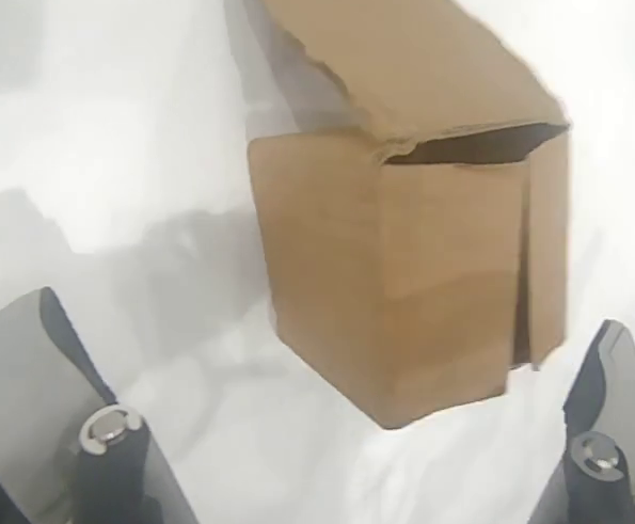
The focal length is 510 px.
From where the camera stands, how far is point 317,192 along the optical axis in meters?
0.15

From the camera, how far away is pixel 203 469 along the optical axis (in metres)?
0.21

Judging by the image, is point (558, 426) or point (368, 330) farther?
point (558, 426)

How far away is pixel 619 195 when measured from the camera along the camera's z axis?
31.2 centimetres

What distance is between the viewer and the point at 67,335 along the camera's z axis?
0.352 feet

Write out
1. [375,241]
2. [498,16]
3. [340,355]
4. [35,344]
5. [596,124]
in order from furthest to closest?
1. [596,124]
2. [498,16]
3. [340,355]
4. [375,241]
5. [35,344]

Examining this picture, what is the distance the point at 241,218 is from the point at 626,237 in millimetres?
268

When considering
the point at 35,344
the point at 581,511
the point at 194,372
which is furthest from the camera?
the point at 194,372

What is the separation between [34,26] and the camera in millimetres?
157

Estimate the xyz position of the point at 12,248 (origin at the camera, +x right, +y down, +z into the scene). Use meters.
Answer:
(-0.095, -0.004, 0.166)

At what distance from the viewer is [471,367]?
14.9 centimetres

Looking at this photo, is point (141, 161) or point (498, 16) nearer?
point (141, 161)

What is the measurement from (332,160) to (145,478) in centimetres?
9.0

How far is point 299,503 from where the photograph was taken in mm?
245

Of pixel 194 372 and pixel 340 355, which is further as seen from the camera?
pixel 194 372

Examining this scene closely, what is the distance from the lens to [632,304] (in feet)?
1.15

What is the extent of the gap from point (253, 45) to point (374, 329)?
11.2 centimetres

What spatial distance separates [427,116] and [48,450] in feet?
0.36

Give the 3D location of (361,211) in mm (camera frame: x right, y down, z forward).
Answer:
(11, -13, 132)

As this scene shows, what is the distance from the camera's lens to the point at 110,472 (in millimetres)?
82

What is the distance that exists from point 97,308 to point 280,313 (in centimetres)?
6.4

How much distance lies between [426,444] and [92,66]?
237mm

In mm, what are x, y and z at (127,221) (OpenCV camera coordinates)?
(-64, -13, 180)
